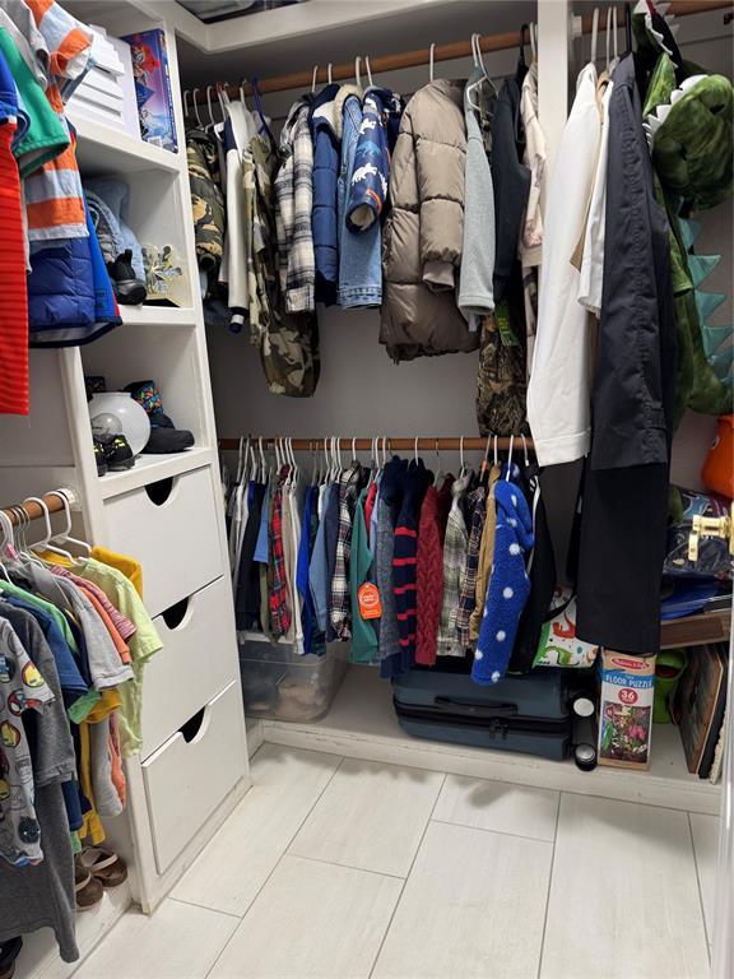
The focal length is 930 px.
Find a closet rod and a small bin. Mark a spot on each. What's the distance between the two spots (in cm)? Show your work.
Closet rod: at (393, 442), depth: about 276.0 cm
Small bin: at (288, 680), depth: about 296.3 cm
Difference across the image: about 81.2 cm
Depth difference = 296.3 - 276.0 = 20.3 cm
Straight-line distance = sqrt(difference across the image^2 + depth difference^2) = sqrt(81.2^2 + 20.3^2) = 83.7 cm
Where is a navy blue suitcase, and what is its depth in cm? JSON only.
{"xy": [488, 710], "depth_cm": 270.4}
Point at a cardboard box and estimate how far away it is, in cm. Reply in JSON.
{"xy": [626, 710], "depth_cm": 256.5}
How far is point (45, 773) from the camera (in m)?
1.791
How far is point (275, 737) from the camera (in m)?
2.949
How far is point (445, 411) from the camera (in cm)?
300.0
